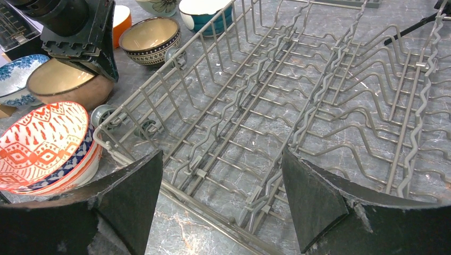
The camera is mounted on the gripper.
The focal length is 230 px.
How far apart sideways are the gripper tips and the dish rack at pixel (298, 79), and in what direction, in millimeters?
right by 117 millimeters
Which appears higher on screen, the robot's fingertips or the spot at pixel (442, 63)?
the spot at pixel (442, 63)
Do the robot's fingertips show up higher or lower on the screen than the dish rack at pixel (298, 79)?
lower
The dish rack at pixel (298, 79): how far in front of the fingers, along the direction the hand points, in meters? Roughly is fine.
0.20 meters
